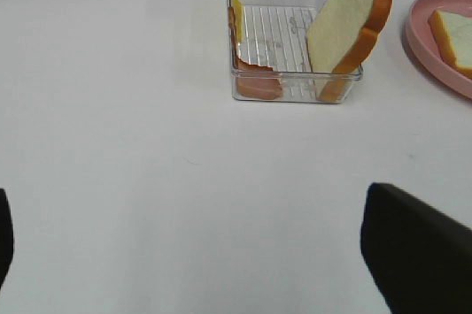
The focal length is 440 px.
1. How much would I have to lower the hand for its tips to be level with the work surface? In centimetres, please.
~24.2 cm
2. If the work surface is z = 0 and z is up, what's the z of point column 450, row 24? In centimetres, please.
~2.3 cm
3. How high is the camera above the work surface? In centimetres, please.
~35.4 cm
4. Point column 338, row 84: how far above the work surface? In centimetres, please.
~3.3 cm
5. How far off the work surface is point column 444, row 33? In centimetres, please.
~2.0 cm
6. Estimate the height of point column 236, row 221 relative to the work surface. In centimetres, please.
~0.0 cm
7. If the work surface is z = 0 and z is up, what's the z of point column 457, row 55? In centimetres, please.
~2.2 cm
